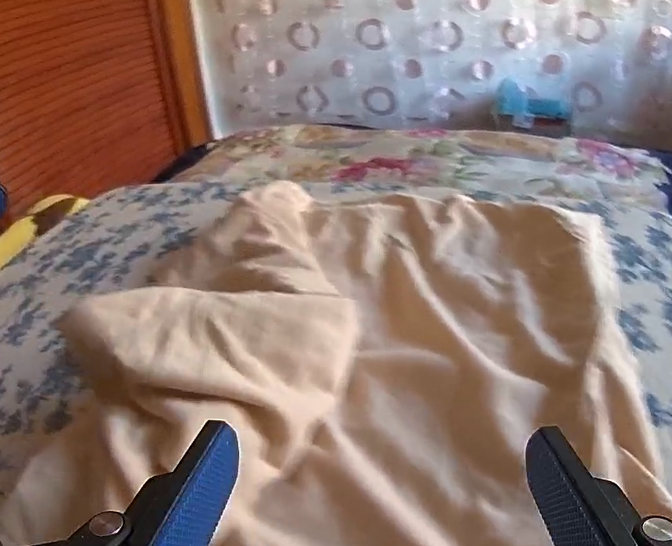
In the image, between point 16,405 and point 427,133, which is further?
point 427,133

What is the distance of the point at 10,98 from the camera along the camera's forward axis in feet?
2.725

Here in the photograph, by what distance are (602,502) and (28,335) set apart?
401mm

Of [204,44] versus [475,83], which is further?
[204,44]

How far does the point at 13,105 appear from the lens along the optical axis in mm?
842

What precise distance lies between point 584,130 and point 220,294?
2.049 metres

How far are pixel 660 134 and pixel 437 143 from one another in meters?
1.195

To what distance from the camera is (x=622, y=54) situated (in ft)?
5.236

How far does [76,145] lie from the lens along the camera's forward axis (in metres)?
1.047

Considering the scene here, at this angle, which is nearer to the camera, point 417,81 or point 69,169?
point 69,169

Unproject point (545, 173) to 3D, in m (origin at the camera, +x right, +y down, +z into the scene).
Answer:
(0.524, -0.259, 1.125)

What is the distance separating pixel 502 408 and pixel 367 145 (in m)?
1.276

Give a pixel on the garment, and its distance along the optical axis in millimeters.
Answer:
(441, 347), 234 millimeters

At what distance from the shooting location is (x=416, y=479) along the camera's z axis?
0.184 meters

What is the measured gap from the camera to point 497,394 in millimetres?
200

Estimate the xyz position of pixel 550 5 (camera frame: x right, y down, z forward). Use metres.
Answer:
(0.853, -1.129, 1.633)

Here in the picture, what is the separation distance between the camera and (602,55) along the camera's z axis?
164.0 cm

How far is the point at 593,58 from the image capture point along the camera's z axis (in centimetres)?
166.8
